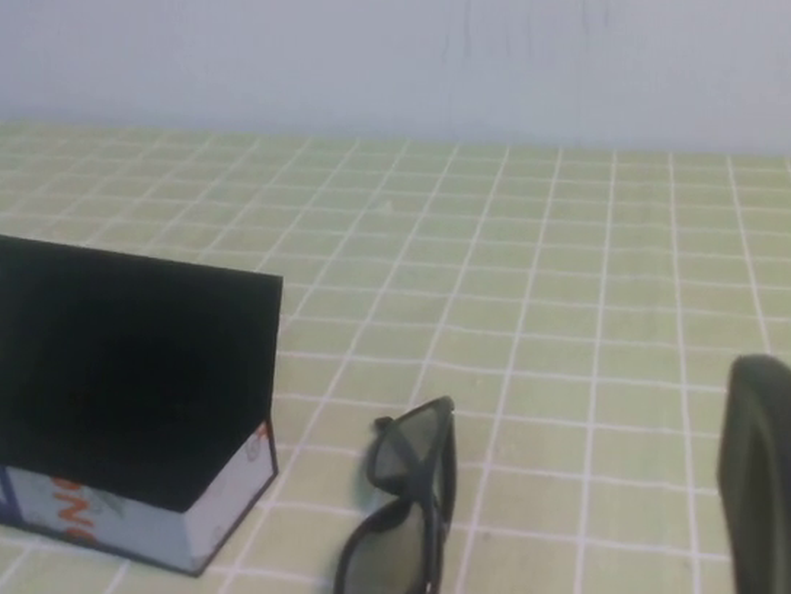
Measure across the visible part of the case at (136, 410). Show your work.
Physical span ≈ 13.6 cm
Edge pixels: (134, 558), (139, 257)
Span in the image = √((139 − 134)² + (558 − 257)²) = 301 px
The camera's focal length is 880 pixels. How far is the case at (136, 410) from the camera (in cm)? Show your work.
Depth = focal length × physical span ÷ span in the image = 880 × 13.6 ÷ 301 = 39.8 cm
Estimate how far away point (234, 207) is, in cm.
71.1
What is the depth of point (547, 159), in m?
0.808
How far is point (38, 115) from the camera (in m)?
0.927
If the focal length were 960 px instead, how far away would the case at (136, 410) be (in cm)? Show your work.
Depth = focal length × physical span ÷ span in the image = 960 × 13.6 ÷ 301 = 43.4 cm
